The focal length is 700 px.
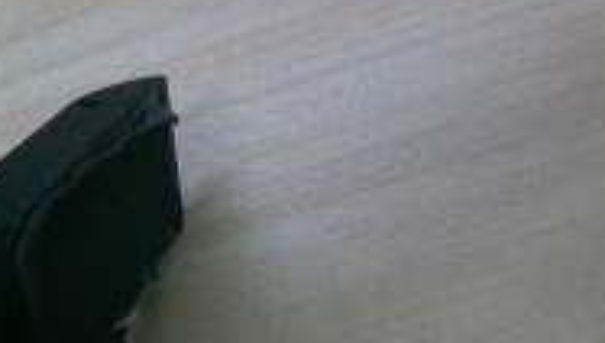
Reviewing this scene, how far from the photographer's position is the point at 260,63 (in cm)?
11.6

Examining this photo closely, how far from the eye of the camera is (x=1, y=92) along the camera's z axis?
0.120 m

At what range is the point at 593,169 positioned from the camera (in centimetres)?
10.2

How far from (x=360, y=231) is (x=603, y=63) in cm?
4.8

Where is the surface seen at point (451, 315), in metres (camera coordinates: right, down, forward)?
(0.021, 0.020, 0.098)

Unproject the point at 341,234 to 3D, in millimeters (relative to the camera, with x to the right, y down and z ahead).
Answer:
(6, 9, 104)

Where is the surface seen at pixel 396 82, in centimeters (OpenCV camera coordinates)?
(1.5, -1.4, 11.2)

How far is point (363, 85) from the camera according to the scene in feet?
0.369

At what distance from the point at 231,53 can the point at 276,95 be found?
11 mm

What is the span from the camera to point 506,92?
109 millimetres

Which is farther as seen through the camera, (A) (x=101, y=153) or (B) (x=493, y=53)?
(B) (x=493, y=53)

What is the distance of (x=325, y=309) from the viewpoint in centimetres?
10.1

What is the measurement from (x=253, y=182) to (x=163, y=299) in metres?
0.020

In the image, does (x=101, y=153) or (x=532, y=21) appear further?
(x=532, y=21)

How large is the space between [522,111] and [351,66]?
0.094 feet

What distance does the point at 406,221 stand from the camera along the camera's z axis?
104 mm

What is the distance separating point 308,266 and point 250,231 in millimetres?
10

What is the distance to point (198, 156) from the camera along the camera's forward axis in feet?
0.367

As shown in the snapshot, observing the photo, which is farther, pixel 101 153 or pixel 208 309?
pixel 208 309

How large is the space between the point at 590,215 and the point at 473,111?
0.024 m

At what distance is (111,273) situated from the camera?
78 mm
